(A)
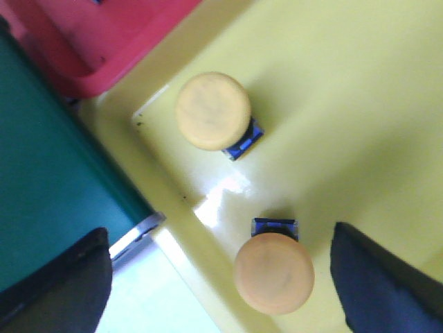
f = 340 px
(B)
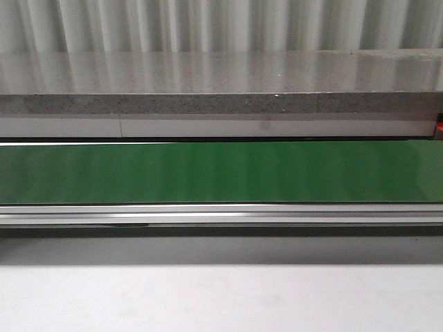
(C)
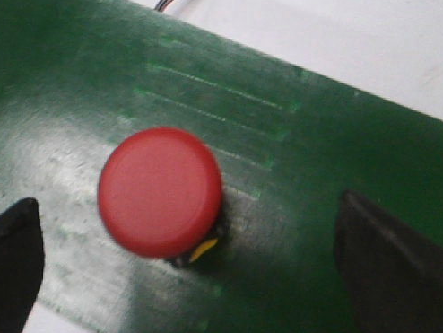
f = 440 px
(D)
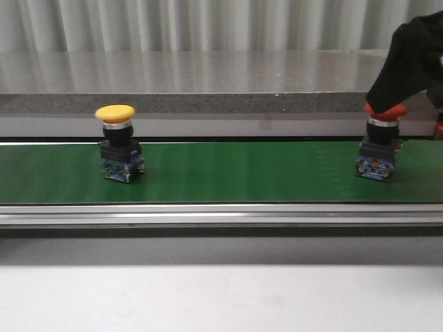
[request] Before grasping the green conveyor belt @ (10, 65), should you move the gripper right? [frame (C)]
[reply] No.
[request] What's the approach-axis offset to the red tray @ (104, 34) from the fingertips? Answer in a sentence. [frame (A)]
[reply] Projected onto the approach axis, the distance from the fingertips to the red tray @ (104, 34) comes to 18.0cm.
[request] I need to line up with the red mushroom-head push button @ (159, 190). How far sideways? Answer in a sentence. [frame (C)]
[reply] Measured sideways from the fingers, the position of the red mushroom-head push button @ (159, 190) is 1.1cm to the left.
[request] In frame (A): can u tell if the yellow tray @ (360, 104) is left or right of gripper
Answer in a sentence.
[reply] The yellow tray @ (360, 104) is positioned to the gripper's right.
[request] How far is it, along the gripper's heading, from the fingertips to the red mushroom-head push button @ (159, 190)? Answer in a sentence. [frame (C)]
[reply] The approach depth from the fingertips to the red mushroom-head push button @ (159, 190) is about 2.4cm.
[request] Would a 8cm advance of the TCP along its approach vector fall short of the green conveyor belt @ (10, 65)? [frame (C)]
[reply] Yes.
